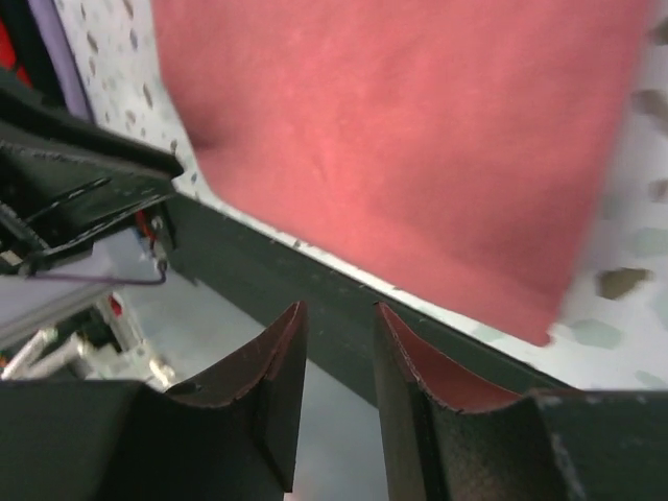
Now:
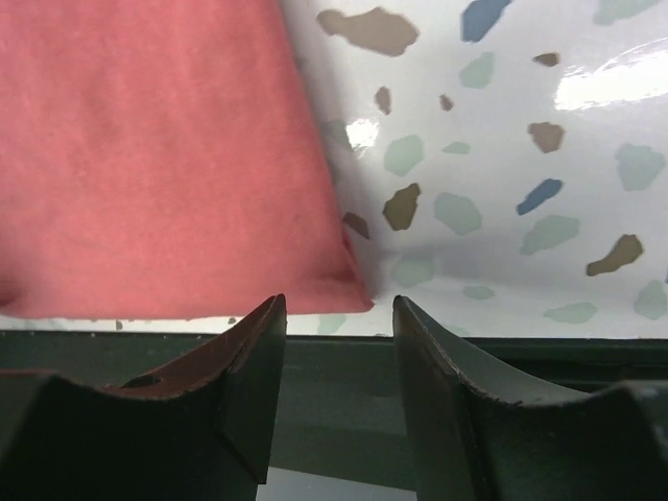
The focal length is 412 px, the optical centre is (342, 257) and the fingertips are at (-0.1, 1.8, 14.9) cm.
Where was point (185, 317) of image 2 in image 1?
[358, 266]
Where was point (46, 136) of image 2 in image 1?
[329, 79]
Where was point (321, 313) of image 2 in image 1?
[486, 326]
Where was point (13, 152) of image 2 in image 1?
[290, 80]
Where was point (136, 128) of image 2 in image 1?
[417, 104]
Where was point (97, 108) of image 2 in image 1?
[390, 74]
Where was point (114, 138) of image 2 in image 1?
[391, 104]
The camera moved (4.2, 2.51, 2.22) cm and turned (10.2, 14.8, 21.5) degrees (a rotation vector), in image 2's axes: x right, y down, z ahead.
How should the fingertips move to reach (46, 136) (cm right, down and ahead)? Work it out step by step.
In image 1: (329, 79)
Lens distortion: small
Without the rotation = (329, 79) rotated by (-10.2, -14.8, -21.5) degrees = (173, 188)
Parallax in x = 173 - 46 = 127 px
Pixels from centre = 173 - 342 = -169 px
Depth = (focal length * move right - pixels from centre * move ahead) / parallax = (412 * 4.2 - (-169) * 2.22) / 127 = (1730.4 - (-375.18)) / 127 = 2105.58 / 127 = 16.6 cm
Right of the camera ≈ -12.1 cm
Down from the camera ≈ -4.9 cm
From the fingertips = (right, down, depth) - fingertips = (-12.1, -4.9, 16.6) - (-0.1, 1.8, 14.9) = (-12.0, -6.7, 1.7) cm
Between the fingers? no
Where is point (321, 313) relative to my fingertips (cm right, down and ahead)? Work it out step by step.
In image 1: (486, 326)
Lens distortion: small
Without the rotation = (486, 326) rotated by (-10.2, -14.8, -21.5) degrees = (407, 359)
Parallax in x = 407 - 321 = 86 px
Pixels from centre = 407 - 342 = 65 px
Depth = (focal length * move right - pixels from centre * move ahead) / parallax = (412 * 4.2 - 65 * 2.22) / 86 = (1730.4 - 144.3) / 86 = 1586.1 / 86 = 18.4 cm
Right of the camera = (x - centre x) * depth / focal length = (321 - 342) * 18.4 / 412 = -0.9 cm
Down from the camera = (y - centre y) * depth / focal length = (313 - 257) * 18.4 / 412 = 2.5 cm
From the fingertips = (right, down, depth) - fingertips = (-0.9, 2.5, 18.4) - (-0.1, 1.8, 14.9) = (-0.8, 0.7, 3.5) cm
Between the fingers? no
